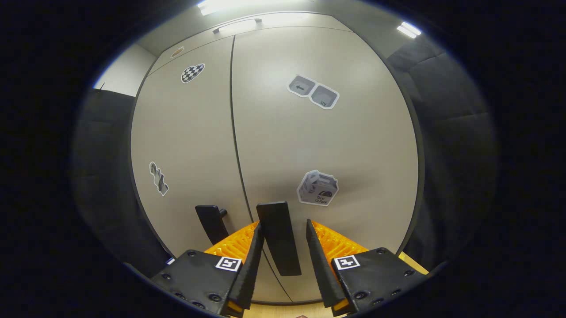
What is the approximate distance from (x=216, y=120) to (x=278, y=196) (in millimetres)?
117

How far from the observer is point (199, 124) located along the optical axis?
142 millimetres

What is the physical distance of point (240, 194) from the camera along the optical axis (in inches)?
5.73

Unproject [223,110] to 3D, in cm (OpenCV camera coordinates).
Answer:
(-6.9, -6.7, 14.0)

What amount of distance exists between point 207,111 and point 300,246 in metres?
0.215

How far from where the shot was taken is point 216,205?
0.485 ft

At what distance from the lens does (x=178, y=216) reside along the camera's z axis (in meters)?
0.153

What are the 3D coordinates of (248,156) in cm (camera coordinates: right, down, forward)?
(-3.7, -0.7, 14.1)

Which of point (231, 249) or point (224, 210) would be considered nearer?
point (231, 249)

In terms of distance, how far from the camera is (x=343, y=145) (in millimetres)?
139

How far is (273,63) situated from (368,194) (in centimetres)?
21.1

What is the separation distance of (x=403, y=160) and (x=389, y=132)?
0.157 ft

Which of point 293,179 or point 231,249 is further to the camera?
point 293,179

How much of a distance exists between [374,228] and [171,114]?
33.2cm

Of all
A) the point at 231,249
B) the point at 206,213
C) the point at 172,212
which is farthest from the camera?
the point at 172,212

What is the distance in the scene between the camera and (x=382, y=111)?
0.135 metres

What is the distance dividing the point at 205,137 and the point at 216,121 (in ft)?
0.078

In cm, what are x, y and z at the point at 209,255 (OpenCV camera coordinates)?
(-4.4, 6.3, 5.8)

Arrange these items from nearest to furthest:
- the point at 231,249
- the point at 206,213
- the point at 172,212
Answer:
the point at 231,249 → the point at 206,213 → the point at 172,212

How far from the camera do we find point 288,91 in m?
0.136

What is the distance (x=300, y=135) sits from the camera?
5.46 inches

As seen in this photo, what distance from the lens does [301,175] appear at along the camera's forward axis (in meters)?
0.141

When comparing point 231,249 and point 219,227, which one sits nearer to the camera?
point 231,249
